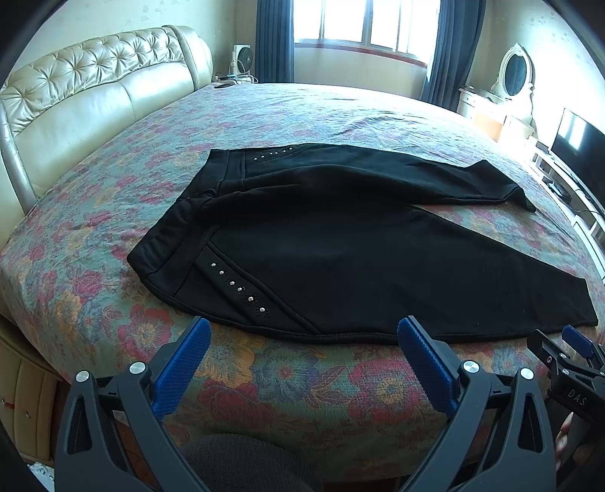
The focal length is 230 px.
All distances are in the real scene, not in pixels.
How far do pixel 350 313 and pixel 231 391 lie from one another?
137mm

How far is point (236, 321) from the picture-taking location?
211mm

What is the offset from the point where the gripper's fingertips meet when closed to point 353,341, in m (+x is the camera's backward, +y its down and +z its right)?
(-0.077, 0.047, 0.047)

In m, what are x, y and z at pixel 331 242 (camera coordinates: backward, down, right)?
(-0.283, -0.015, 0.033)

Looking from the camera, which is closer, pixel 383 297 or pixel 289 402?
pixel 289 402

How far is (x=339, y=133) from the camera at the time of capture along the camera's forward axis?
55.0 cm

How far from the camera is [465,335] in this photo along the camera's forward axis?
19.9 cm

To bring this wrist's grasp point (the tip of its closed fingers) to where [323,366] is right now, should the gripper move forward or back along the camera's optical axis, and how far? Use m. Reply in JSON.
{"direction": "forward", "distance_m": 0.064}

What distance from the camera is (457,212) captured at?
35.7 centimetres

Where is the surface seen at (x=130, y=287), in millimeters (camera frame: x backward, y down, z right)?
(-234, 42, -222)

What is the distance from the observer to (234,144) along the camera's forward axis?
491 millimetres

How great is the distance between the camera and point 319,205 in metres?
0.33

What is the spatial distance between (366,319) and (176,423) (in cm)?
21.7

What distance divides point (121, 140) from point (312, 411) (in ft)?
3.25

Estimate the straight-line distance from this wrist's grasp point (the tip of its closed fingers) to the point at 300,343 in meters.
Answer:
0.09

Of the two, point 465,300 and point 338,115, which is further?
point 338,115

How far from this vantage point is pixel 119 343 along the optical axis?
185 millimetres

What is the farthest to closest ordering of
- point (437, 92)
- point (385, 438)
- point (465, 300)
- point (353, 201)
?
point (437, 92), point (353, 201), point (465, 300), point (385, 438)

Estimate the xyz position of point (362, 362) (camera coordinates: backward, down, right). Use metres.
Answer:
(-0.196, 0.101, 0.055)

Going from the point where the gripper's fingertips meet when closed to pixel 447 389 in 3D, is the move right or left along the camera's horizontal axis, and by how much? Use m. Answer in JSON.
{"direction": "right", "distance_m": 0.050}

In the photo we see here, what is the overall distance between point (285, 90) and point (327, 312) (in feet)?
4.15

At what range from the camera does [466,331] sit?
0.671ft

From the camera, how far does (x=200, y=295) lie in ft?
0.75

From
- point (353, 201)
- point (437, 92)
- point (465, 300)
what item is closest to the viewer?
point (465, 300)

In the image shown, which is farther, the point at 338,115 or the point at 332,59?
the point at 332,59

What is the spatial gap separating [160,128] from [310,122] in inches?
21.81

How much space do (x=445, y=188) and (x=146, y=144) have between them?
82.8 centimetres
